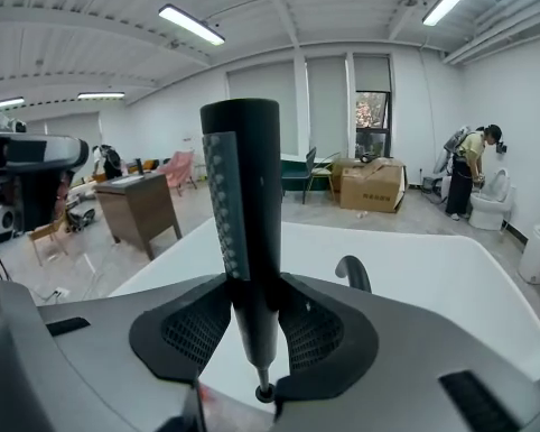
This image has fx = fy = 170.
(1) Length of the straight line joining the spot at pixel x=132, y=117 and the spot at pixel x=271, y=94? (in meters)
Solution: 4.723 m
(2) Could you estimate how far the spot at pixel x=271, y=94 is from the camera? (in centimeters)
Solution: 308.2 cm
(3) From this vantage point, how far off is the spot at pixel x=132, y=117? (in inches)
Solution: 154.7 in
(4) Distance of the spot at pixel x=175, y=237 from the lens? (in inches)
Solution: 75.8 in
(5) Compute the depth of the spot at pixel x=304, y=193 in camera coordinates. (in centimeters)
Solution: 256.9 cm
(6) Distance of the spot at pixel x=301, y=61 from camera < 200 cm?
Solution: no
